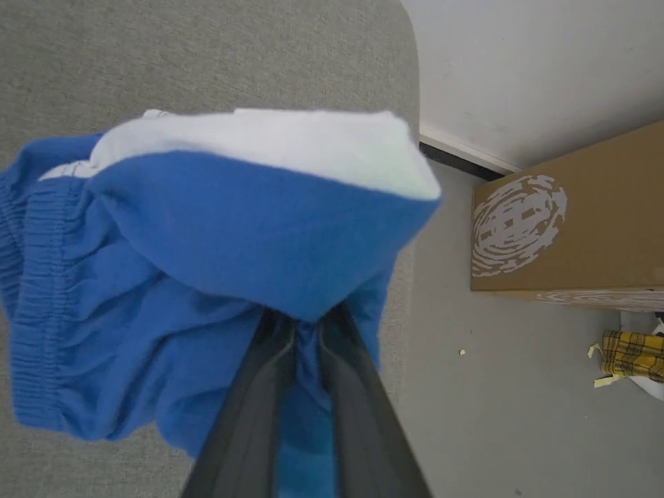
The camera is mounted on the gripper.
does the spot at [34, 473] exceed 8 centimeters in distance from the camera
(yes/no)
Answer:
Yes
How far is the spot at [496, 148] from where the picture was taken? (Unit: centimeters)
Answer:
Maybe 71.7 centimeters.
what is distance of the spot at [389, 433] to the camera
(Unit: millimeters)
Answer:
About 59 millimeters.
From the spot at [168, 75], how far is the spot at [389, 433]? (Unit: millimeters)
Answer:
The distance is about 211 millimeters.
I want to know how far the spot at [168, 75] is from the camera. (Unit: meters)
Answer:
Maybe 0.186 meters.
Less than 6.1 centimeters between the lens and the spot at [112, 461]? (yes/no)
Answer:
No
